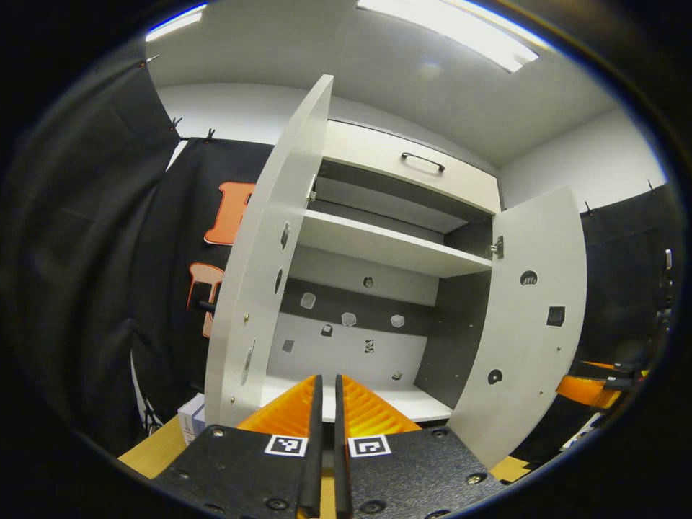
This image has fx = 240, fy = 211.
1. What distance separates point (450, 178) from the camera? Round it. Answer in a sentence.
Relative to the camera, point (450, 178) sits at a depth of 20 inches.
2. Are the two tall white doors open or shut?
Both doors are open.
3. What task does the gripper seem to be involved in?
Working at a cabinet
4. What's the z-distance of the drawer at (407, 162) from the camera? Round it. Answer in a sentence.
The distance from the camera to the drawer at (407, 162) is 19 inches.
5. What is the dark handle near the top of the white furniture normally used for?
It is used for pulling the front panel it is fixed to.
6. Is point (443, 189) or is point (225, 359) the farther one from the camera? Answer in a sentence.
Comparing point (225, 359) and point (443, 189), the more distant object is point (443, 189).
